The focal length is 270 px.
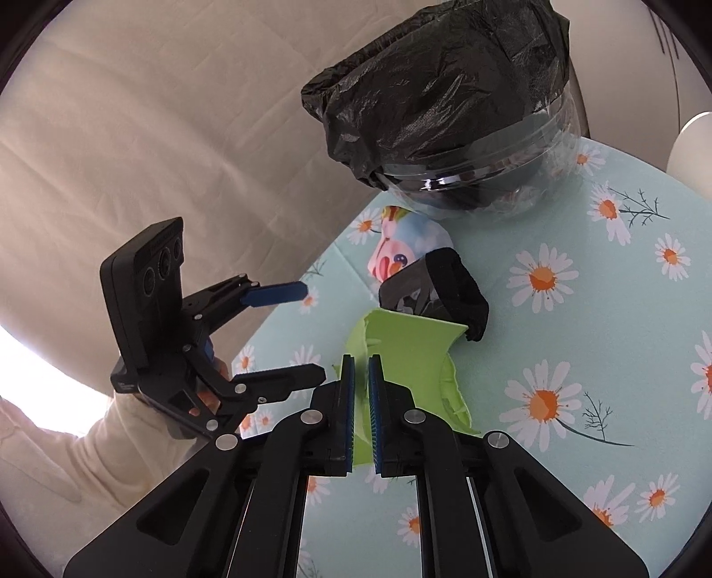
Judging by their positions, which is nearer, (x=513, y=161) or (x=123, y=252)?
(x=123, y=252)

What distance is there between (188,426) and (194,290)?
20.78 inches

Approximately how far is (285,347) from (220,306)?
16.3 cm

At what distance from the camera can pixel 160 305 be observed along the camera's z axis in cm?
15.4

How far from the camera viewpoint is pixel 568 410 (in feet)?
0.416

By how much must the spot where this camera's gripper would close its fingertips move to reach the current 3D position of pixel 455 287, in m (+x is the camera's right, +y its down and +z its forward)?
(0.067, -0.042, 0.050)

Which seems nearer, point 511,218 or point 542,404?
point 542,404

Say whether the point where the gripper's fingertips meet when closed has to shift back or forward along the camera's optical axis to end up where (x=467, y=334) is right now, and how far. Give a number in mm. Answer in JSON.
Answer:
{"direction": "forward", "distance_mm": 53}

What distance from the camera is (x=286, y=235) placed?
58.2cm

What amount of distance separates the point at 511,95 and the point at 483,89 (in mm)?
18

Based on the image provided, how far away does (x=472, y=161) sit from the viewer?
15.5cm

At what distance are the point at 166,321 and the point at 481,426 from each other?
0.241m

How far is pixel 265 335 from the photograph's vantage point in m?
0.411

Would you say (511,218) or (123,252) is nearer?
(123,252)

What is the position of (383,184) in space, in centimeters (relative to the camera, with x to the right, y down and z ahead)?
(2.6, -10.2, 23.6)

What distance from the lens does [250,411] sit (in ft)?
0.447

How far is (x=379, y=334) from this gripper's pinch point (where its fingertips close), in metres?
0.025

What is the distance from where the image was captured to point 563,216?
183 millimetres

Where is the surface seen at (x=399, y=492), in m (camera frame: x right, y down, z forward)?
(0.035, 0.157, 0.175)

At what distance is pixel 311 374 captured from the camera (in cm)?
15.1

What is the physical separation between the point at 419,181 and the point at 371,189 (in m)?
0.429

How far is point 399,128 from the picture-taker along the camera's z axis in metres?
0.149

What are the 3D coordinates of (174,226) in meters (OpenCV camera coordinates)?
(-0.128, -0.049, 0.160)

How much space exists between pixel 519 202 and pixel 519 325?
108mm

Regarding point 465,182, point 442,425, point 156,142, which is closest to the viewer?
point 442,425

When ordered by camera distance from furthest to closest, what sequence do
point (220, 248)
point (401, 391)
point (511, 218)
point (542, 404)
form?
point (220, 248), point (511, 218), point (542, 404), point (401, 391)

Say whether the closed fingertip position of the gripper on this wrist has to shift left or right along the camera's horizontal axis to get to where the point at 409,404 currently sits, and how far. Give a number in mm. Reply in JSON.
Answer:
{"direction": "right", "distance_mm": 18}
